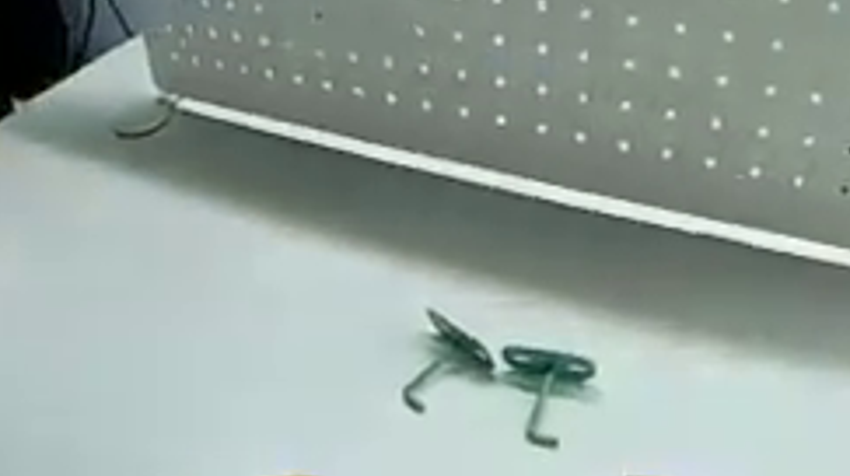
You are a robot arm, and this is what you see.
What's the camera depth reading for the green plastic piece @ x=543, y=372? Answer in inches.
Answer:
13.2 inches
